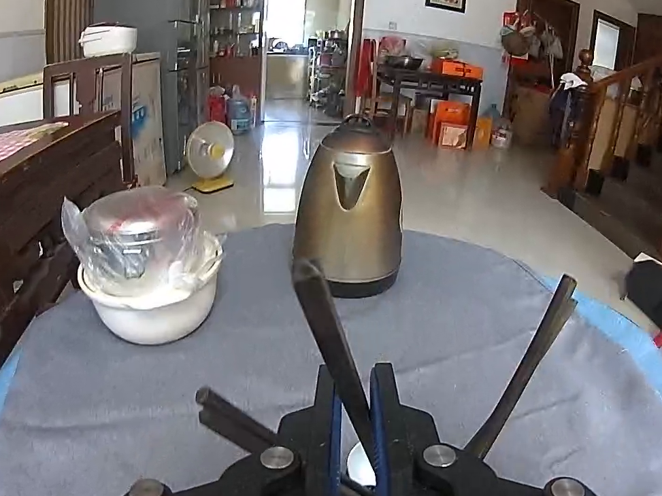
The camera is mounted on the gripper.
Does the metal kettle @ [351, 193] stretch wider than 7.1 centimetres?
Yes.

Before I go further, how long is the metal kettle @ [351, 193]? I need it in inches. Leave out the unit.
9.4

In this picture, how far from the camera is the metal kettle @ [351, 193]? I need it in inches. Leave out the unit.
19.9

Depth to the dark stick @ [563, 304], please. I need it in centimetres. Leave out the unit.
17.7

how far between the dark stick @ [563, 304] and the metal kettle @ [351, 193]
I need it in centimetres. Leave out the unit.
35.8

